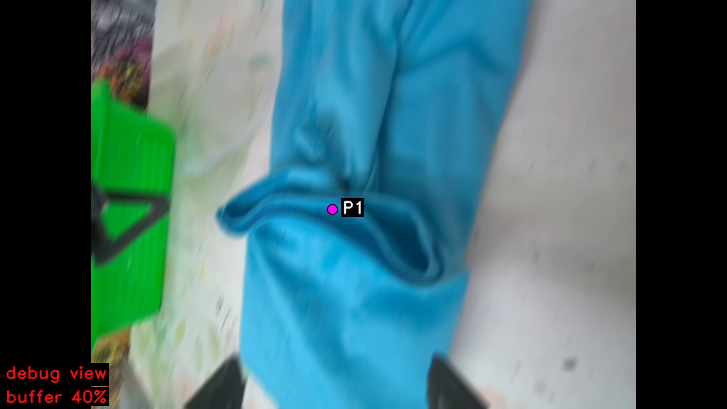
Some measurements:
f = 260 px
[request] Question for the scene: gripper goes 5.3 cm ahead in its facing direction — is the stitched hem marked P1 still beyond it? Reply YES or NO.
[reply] YES
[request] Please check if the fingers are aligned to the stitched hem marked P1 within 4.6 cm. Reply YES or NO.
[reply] YES
